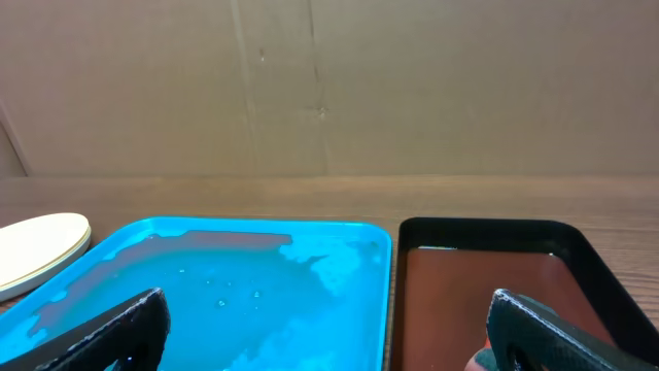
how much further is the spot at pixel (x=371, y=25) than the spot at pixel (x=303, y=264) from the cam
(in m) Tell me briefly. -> Roughly 0.130 m farther from the camera.
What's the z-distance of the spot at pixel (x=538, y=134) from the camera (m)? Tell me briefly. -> Close to 0.548 m.
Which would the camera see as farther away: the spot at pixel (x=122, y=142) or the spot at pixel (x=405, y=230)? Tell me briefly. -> Probably the spot at pixel (x=122, y=142).
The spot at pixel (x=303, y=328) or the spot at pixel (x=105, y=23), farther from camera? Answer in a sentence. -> That would be the spot at pixel (x=105, y=23).
